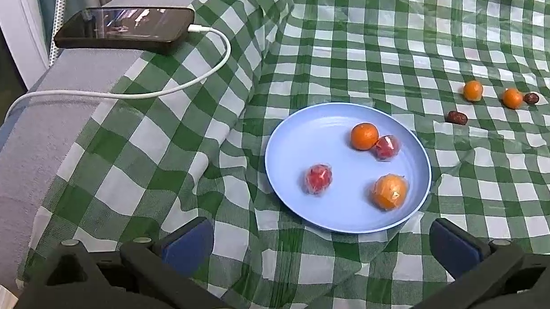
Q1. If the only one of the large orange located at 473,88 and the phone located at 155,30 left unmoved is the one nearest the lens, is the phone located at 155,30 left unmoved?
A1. yes

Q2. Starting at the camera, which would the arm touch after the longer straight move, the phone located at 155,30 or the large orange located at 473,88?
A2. the large orange

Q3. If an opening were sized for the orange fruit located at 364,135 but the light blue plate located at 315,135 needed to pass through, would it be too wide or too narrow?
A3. too narrow

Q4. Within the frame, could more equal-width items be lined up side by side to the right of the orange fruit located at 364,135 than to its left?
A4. no

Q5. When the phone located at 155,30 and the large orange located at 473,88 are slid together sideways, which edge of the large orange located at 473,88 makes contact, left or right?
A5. left

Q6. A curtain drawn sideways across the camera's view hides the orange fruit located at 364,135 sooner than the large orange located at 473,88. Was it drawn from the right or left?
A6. left

